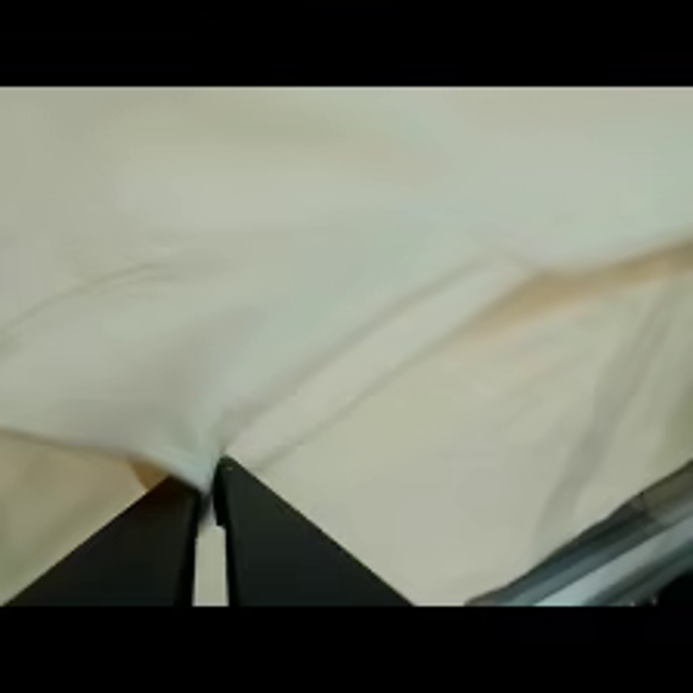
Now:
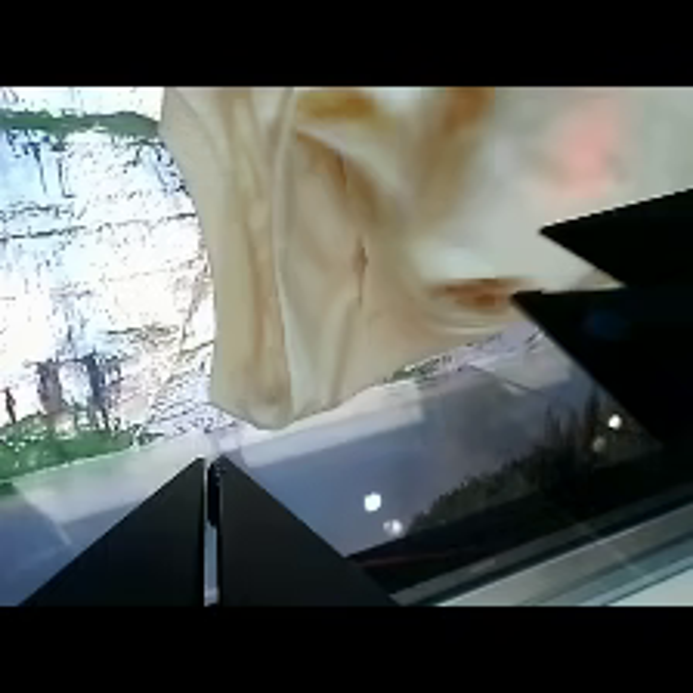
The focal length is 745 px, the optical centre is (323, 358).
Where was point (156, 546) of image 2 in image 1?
on the gripper
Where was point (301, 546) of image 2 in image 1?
on the gripper
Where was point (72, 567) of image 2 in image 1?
on the gripper
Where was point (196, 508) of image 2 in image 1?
on the gripper
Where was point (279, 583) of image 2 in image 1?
on the gripper
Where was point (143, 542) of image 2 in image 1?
on the gripper
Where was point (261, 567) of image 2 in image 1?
on the gripper
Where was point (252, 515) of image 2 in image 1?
on the gripper
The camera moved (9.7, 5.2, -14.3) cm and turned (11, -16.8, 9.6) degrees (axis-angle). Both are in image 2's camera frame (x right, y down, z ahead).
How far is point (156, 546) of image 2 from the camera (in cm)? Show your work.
Match in image 1: it moves with the camera, so can't triangulate
Estimated depth ≈ 11.5 cm
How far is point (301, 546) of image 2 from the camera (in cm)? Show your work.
Match in image 1: it moves with the camera, so can't triangulate
Estimated depth ≈ 11.7 cm
